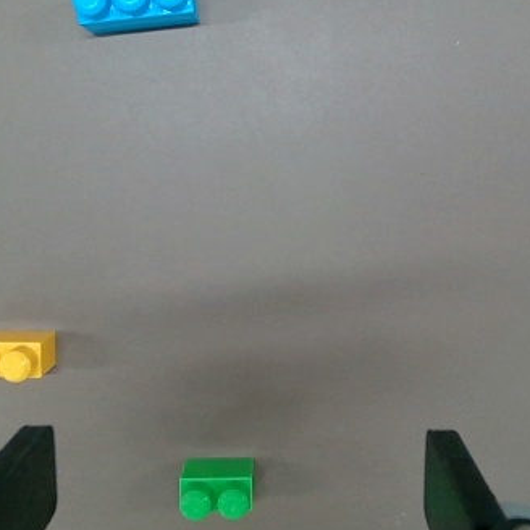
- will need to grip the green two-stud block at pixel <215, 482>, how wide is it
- I'd estimate 6.2 centimeters.
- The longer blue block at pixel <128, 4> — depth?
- About 49.0 centimeters from the camera.
